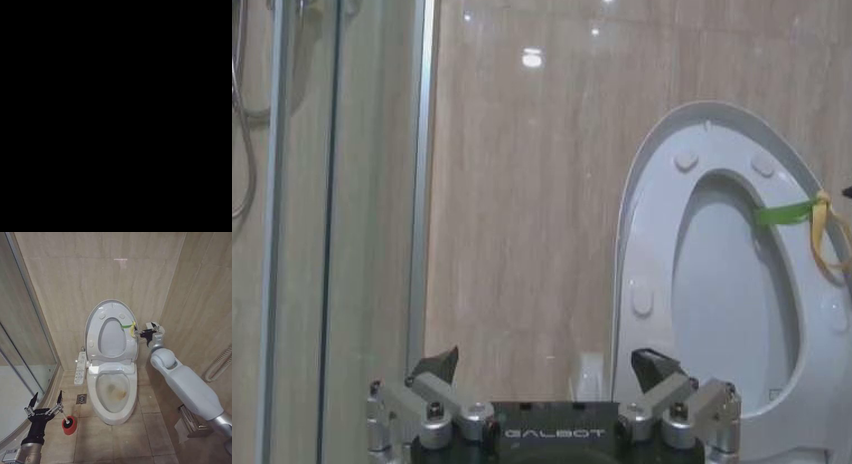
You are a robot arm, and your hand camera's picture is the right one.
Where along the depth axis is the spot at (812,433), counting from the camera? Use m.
0.548 metres
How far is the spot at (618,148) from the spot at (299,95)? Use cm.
67.6 centimetres
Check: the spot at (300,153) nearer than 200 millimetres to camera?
no
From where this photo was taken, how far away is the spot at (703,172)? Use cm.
64.3 centimetres
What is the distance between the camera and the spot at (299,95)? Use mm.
448 millimetres
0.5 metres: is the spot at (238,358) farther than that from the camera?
yes
